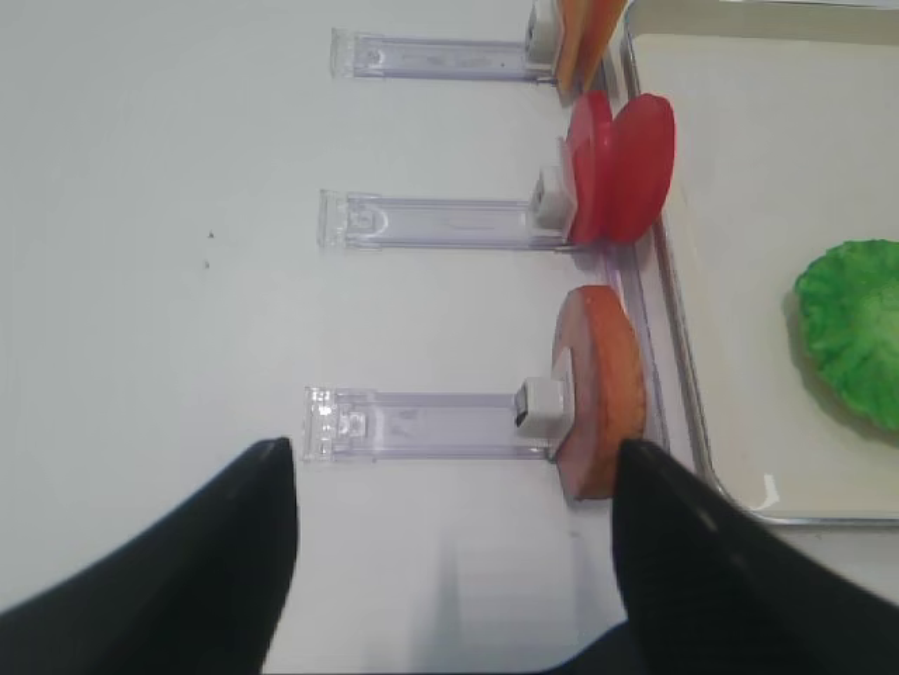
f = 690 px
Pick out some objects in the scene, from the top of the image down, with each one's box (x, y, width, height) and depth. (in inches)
- white tray: [625, 0, 274, 525]; 18.4 in
- orange toy slice: [576, 0, 50, 90]; 16.6 in
- clear plastic rail: [332, 30, 221, 52]; 18.7 in
- red toy tomato slice: [566, 91, 46, 155]; 14.0 in
- red toy tomato slice: [601, 94, 75, 149]; 14.0 in
- clear plastic rail: [319, 191, 251, 59]; 16.1 in
- green toy lettuce: [795, 240, 104, 192]; 15.1 in
- brown toy patty: [553, 285, 93, 214]; 10.6 in
- clear plastic rail: [302, 388, 246, 73]; 13.8 in

